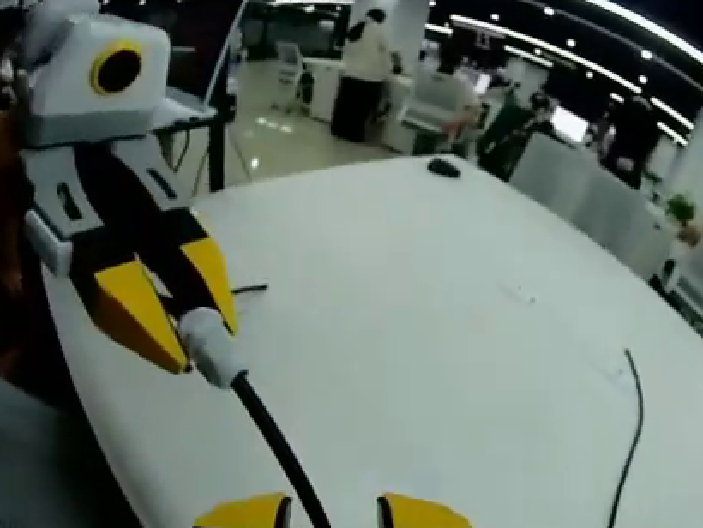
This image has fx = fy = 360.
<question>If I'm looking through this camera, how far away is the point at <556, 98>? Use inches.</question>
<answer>~106.9 in</answer>
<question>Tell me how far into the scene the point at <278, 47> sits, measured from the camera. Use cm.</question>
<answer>~382.9 cm</answer>
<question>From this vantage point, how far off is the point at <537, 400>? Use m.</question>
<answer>~0.376 m</answer>
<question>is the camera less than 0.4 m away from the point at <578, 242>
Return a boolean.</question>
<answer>false</answer>
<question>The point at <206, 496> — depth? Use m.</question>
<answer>~0.217 m</answer>
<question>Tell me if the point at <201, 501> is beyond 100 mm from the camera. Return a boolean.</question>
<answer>true</answer>
